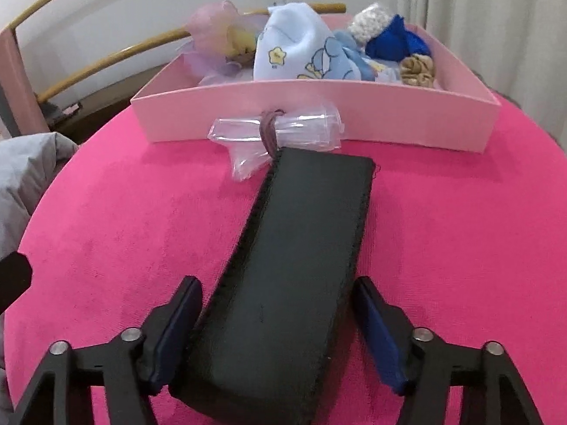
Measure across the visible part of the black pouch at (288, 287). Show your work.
Actual size ~ 5.3 cm
Edge pixels: (226, 266), (346, 307)
Size in pixels = sqrt((346 - 226)**2 + (307 - 266)**2) = 127 px
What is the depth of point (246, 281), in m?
0.108
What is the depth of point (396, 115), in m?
0.176
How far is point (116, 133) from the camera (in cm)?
24.3
